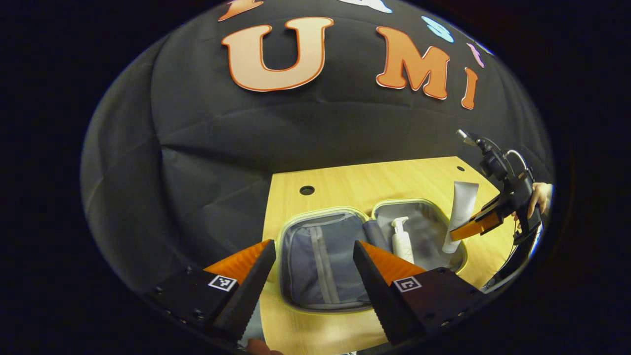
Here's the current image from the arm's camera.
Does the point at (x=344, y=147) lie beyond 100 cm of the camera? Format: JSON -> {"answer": false}
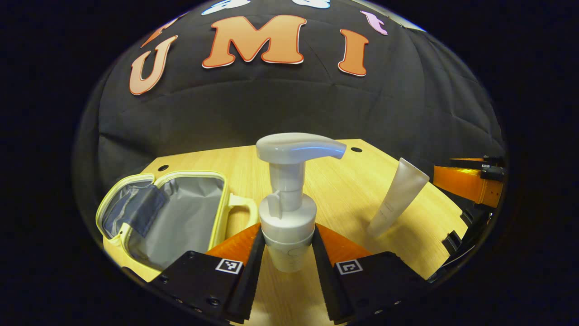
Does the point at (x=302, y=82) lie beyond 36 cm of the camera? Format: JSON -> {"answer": true}
